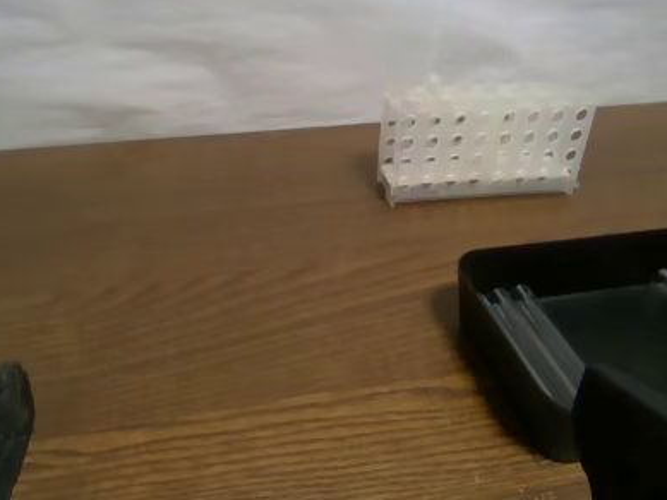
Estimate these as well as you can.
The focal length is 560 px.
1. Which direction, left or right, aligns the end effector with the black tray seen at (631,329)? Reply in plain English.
Measured against the claw, the black tray seen at (631,329) lies right.
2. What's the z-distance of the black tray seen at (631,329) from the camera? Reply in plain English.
The z-distance from the camera to the black tray seen at (631,329) is 35.7 centimetres.
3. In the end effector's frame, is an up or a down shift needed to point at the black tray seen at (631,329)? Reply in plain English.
In gripper coordinates, the vertical direction toward the black tray seen at (631,329) is down.
